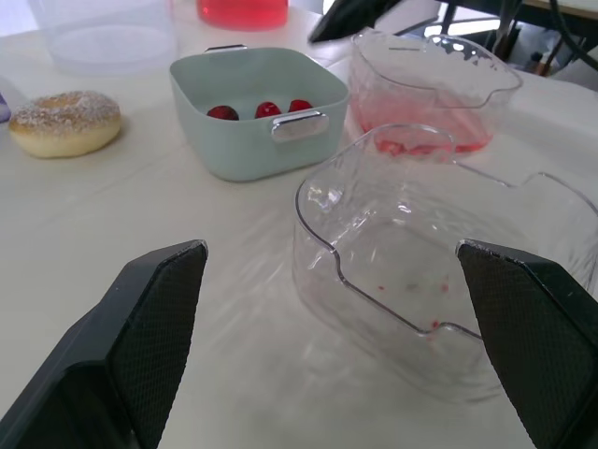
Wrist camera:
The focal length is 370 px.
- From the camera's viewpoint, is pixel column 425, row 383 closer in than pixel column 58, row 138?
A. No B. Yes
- B
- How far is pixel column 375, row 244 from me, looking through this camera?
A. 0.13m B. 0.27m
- B
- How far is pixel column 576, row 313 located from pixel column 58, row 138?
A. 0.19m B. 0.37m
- B
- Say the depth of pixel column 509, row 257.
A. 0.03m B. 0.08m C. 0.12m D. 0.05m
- B
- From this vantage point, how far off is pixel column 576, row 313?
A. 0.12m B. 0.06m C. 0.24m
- B
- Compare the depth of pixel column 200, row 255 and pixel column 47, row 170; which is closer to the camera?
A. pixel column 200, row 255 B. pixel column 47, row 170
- A
